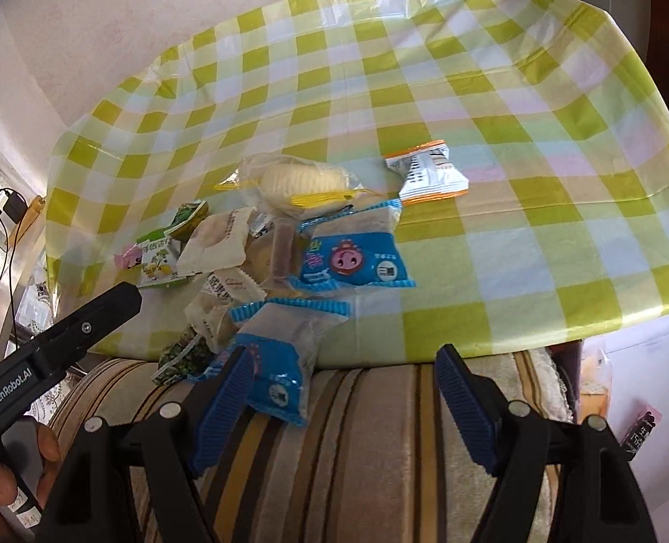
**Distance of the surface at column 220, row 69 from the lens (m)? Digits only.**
0.47

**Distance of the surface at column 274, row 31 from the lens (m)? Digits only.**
0.44

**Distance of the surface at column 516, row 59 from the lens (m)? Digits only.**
0.28

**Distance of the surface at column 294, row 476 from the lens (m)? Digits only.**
0.11

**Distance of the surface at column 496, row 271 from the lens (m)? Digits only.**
0.19

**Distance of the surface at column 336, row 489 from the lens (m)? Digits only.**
0.10

